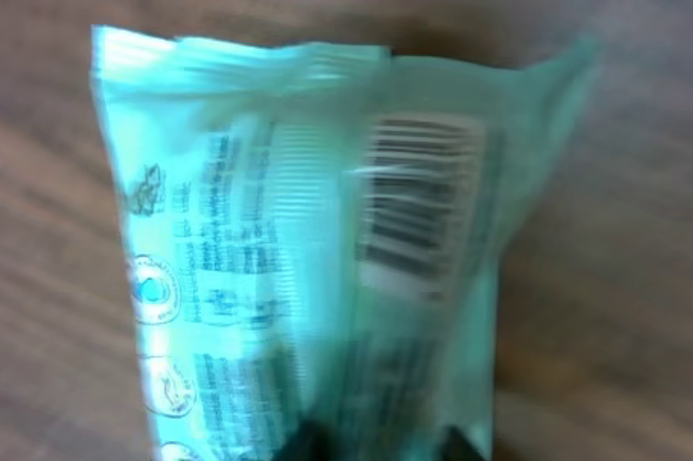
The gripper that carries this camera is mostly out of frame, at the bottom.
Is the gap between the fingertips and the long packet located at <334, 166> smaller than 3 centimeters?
no
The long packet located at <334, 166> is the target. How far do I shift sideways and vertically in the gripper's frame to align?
0.7 centimeters left; 5.3 centimeters up
